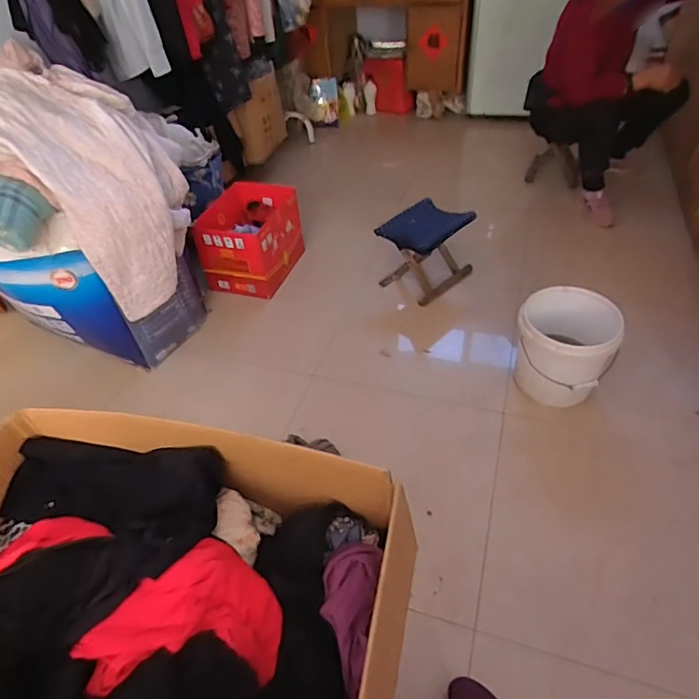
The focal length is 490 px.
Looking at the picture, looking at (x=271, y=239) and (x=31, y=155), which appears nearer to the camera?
(x=31, y=155)

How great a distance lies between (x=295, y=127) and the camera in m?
2.48

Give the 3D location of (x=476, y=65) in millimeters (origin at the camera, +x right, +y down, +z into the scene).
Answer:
(626, -1401, 2438)

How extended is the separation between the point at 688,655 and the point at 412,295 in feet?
3.90

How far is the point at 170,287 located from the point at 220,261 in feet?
0.84

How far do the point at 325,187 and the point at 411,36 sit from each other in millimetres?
841

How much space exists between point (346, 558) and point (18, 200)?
3.861 feet

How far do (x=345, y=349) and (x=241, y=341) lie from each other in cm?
36.4

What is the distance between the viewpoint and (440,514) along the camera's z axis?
1.14 m

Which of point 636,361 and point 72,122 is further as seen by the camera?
point 636,361

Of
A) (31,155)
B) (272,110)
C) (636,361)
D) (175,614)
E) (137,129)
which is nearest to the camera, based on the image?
(175,614)

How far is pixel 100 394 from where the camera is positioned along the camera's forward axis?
157.5cm

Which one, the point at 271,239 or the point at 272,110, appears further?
the point at 272,110

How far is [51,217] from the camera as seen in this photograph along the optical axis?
4.235 ft

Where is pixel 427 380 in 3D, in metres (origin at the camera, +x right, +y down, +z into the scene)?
(0.234, 0.093, 1.487)

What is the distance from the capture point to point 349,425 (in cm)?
138.1

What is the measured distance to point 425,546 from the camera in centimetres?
108.7

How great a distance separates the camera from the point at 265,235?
5.366 feet

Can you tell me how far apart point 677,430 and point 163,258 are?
1.47m

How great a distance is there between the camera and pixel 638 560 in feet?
3.54

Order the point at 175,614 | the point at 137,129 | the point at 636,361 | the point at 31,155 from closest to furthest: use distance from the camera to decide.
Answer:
the point at 175,614 → the point at 31,155 → the point at 137,129 → the point at 636,361

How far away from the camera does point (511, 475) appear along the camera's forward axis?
48.54 inches

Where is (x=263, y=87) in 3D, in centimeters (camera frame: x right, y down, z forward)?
(-35.2, -107.7, 202.8)
